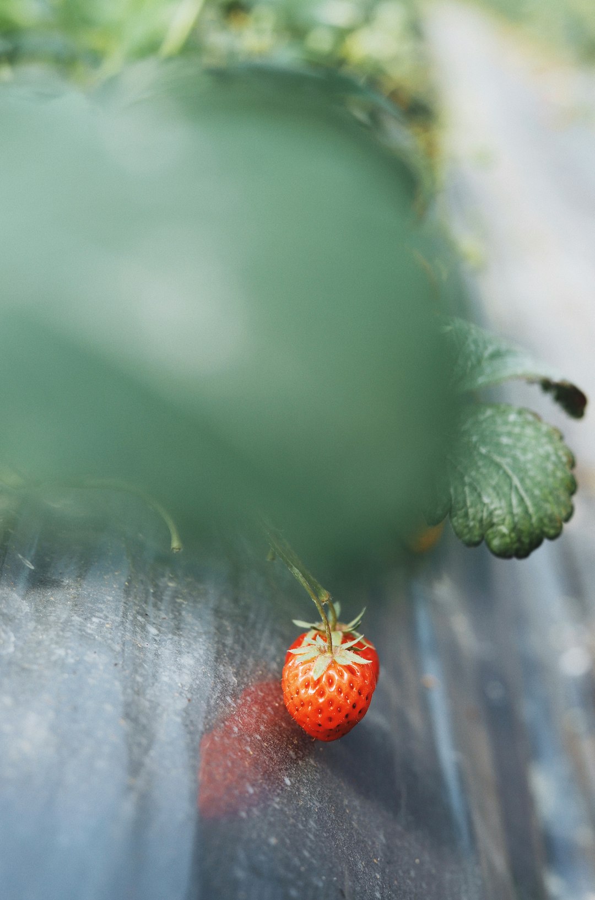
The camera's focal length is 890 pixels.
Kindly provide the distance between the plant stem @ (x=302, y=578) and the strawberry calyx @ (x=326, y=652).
approximately 0.9 in
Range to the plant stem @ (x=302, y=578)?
approximately 10.4 in
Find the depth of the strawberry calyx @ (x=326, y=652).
approximately 10.3 in
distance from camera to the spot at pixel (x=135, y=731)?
approximately 9.0 in
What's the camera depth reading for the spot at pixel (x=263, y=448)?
approximately 9.0 in
